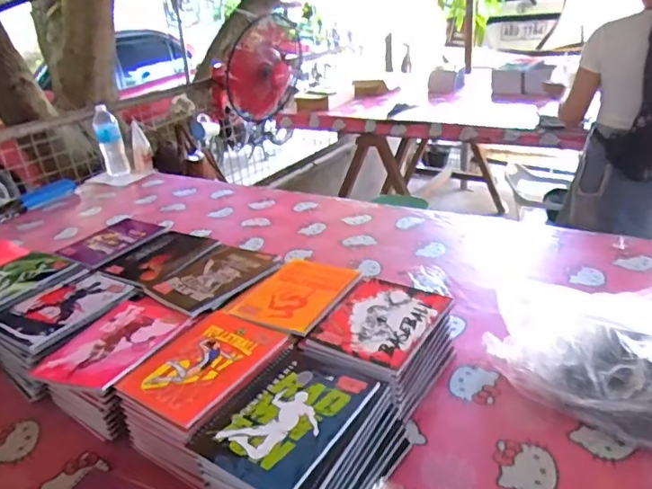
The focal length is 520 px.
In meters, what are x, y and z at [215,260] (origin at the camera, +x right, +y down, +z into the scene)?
(-0.214, 0.030, 1.001)

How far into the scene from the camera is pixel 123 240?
1.119 meters

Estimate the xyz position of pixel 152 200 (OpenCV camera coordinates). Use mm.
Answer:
(-542, -139, 1613)

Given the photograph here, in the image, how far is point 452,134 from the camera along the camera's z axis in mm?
2211

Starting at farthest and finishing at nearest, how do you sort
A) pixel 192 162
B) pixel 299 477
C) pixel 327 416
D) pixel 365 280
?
pixel 192 162 → pixel 365 280 → pixel 327 416 → pixel 299 477

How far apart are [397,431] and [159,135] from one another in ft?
6.077

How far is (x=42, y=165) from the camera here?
5.781 feet

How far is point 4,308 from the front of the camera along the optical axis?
2.997 feet

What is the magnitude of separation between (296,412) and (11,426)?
1.539 ft

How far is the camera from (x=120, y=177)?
188.9 centimetres

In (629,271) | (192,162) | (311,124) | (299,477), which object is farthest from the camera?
(311,124)

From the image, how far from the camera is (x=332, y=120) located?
2.424m

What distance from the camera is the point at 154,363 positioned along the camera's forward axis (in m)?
0.734

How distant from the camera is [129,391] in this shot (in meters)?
0.700

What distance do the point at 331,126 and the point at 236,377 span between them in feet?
6.166

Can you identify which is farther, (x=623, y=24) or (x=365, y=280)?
(x=623, y=24)

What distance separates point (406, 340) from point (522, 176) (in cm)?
219.4

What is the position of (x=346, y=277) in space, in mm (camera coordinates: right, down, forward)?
(36, 58, 907)

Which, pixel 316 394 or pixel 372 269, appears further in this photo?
pixel 372 269

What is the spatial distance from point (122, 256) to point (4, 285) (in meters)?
0.223

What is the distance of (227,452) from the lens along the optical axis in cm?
58.1

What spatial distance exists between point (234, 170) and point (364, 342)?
6.497 ft

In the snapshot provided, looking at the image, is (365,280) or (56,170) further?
(56,170)
